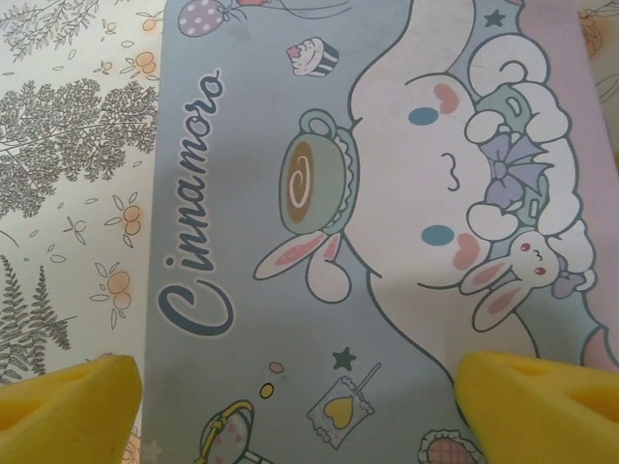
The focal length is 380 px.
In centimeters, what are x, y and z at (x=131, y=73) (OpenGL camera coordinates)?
(-10.9, 9.5, -22.4)

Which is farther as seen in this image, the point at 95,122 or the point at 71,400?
the point at 95,122

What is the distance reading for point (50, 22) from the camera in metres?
0.245

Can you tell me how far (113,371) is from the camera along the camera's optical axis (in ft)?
0.274

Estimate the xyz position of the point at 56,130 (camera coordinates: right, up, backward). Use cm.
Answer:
(-15.4, 6.1, -22.4)

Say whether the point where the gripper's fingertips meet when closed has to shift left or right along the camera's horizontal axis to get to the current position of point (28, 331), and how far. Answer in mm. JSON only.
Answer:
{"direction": "left", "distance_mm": 153}

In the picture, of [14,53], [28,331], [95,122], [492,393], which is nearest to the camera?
[492,393]

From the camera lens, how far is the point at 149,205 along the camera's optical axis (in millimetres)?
201

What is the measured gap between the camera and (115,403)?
0.084 metres

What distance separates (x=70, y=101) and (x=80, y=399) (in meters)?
0.218

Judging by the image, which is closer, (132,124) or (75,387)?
(75,387)

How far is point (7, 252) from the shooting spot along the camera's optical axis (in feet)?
0.693

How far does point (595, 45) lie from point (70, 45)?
0.297 meters

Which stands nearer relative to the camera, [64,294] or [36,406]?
[36,406]

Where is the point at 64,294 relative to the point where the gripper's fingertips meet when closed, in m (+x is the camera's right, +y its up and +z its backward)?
(-0.134, 0.001, -0.105)

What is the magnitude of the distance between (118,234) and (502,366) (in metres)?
0.189

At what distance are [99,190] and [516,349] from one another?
0.213m

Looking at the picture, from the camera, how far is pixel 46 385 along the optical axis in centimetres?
7.5

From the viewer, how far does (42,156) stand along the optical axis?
22.2 cm

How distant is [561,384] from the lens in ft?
0.243

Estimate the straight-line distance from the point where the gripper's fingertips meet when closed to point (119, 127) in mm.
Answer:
193

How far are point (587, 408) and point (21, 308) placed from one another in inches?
9.72

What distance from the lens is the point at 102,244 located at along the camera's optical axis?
20.1cm

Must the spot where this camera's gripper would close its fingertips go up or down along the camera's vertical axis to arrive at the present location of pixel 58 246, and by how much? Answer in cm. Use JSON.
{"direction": "up", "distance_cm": 2.7}

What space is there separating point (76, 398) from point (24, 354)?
166mm

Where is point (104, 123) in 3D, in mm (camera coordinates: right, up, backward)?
(-122, 64, -219)

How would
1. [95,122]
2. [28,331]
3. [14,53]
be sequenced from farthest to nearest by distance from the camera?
[14,53], [95,122], [28,331]
